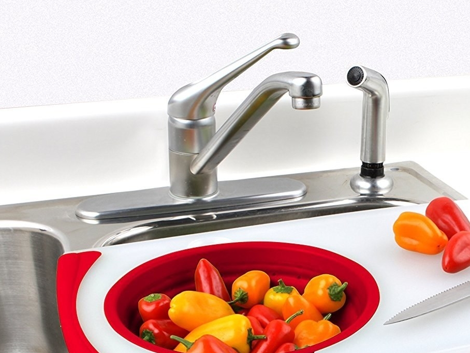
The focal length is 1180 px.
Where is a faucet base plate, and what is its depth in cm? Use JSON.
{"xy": [185, 206], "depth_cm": 132.9}
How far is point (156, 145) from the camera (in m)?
1.415
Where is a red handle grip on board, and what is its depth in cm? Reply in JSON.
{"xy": [79, 344], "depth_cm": 101.4}
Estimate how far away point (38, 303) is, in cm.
127.3
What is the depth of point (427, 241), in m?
1.220
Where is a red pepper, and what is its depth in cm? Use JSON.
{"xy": [208, 347], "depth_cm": 103.5}
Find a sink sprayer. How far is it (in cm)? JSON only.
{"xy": [371, 131], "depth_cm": 138.5}
